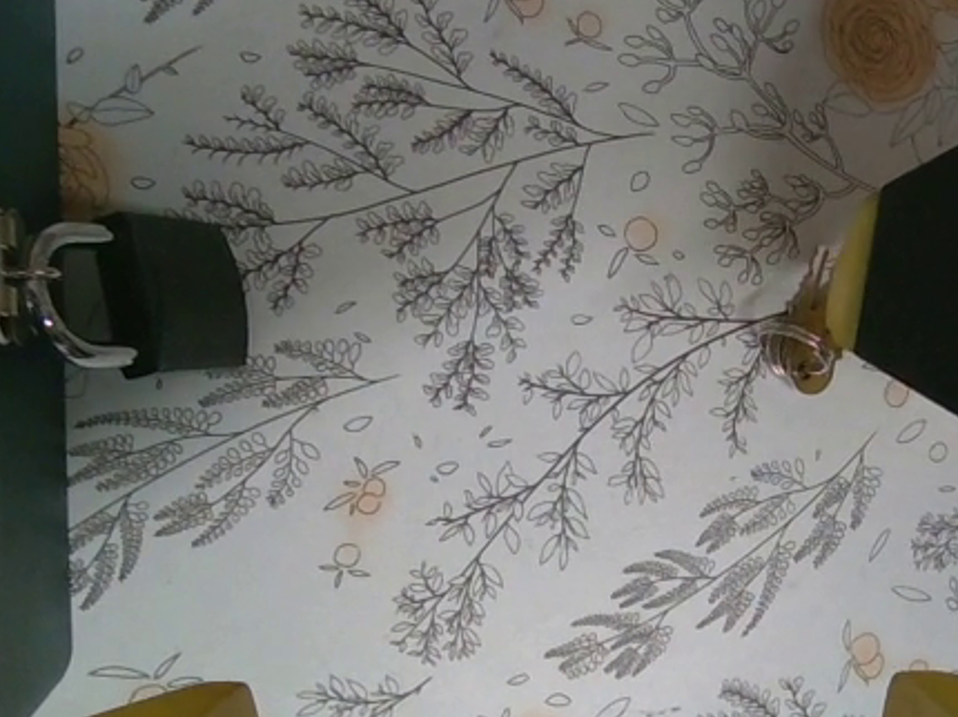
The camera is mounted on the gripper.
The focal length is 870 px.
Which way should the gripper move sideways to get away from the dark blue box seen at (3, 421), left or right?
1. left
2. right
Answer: 2
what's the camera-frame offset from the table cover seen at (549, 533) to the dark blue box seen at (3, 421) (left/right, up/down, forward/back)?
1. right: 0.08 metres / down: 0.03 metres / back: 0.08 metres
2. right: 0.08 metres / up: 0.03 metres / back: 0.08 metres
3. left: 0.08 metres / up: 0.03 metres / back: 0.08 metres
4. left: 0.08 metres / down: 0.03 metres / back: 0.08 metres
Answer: 3
